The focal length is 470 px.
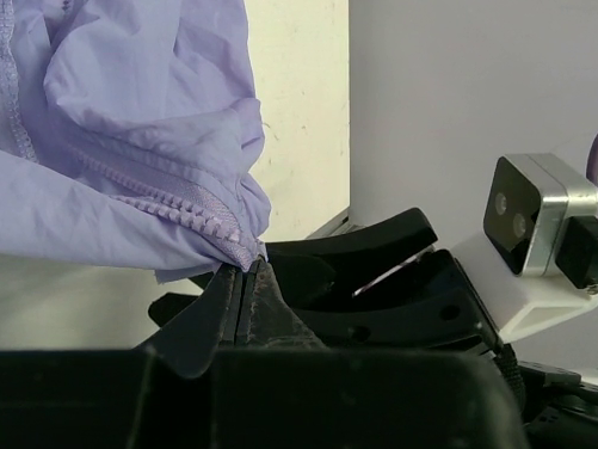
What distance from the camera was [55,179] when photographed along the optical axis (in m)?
0.158

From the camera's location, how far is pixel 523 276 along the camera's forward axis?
0.644ft

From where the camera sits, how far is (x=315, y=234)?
1.977ft

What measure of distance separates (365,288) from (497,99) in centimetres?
49.9

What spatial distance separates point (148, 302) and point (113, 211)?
18.4 cm

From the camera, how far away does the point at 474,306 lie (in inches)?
6.96

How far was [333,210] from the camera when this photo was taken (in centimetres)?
64.6

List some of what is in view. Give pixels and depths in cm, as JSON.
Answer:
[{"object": "zipper teeth", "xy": [185, 213], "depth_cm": 15.2}]

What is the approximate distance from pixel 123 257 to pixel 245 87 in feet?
0.585

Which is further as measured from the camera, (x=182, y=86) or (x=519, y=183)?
(x=182, y=86)

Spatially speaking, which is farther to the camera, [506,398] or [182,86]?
[182,86]

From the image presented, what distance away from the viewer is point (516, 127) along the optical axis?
0.628 meters

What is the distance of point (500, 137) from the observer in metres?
0.639

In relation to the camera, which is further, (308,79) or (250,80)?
(308,79)

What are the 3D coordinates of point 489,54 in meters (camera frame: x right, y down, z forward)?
(0.244, -0.219, 0.614)

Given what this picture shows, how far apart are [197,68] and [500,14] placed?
1.551 ft

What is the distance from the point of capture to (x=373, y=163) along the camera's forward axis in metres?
0.718

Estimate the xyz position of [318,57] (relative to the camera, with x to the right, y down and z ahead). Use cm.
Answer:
(2.2, -19.3, 54.2)
